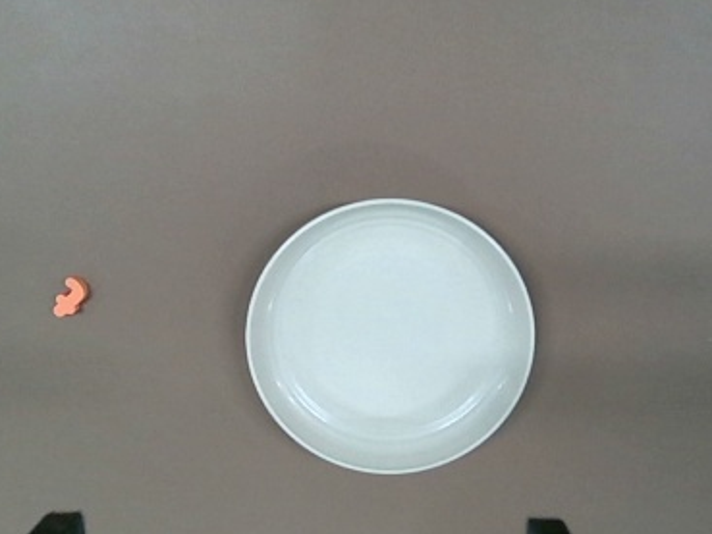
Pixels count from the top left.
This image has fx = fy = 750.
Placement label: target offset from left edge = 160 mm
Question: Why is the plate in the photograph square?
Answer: The plate is not square; it is round.

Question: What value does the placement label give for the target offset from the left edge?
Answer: 160 mm

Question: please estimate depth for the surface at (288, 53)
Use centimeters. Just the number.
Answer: 50.0

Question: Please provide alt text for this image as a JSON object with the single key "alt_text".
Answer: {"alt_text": "A pale plate and a small orange object on a plain brownish-grey surface, seen from above."}

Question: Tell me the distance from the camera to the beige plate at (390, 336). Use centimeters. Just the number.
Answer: 53.5

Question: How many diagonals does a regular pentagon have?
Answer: A regular pentagon has five diagonals.

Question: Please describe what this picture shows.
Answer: The picture shows an empty, pale round plate on a plain brownish-grey surface, with a small orange object to its left and two dark gripper tips at the bottom edge.

